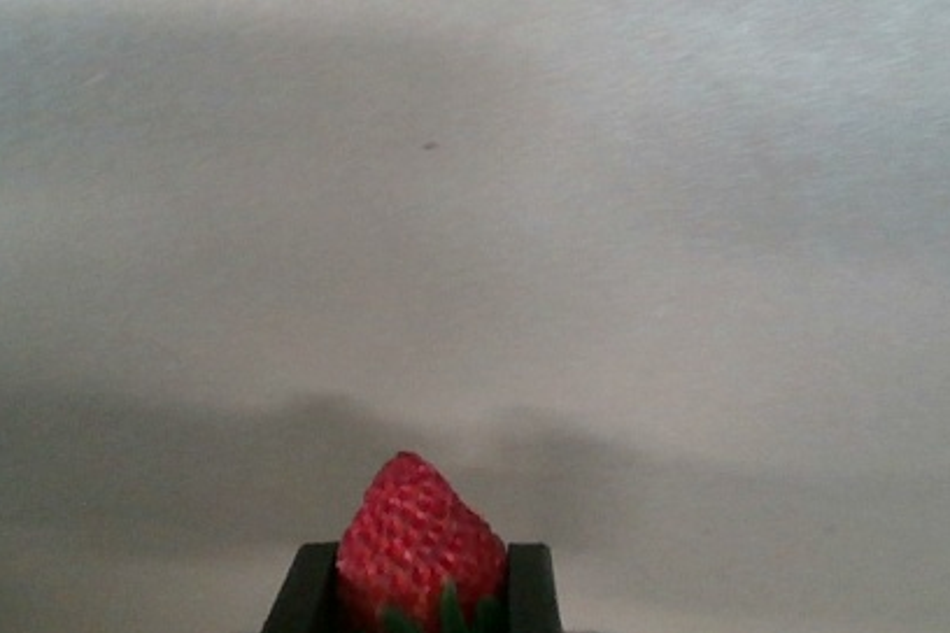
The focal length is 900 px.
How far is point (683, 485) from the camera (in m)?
0.197
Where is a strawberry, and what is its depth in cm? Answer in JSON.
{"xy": [413, 541], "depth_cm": 14.6}
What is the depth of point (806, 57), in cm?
17.6
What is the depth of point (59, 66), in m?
0.175
